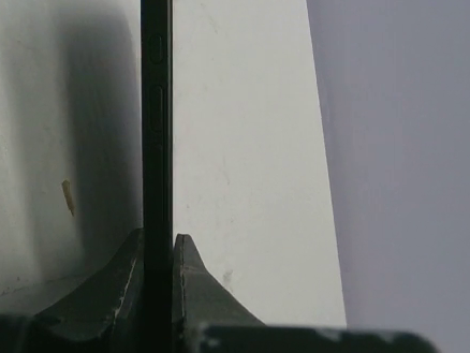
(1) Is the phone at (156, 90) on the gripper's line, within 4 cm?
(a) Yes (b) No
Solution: (b)
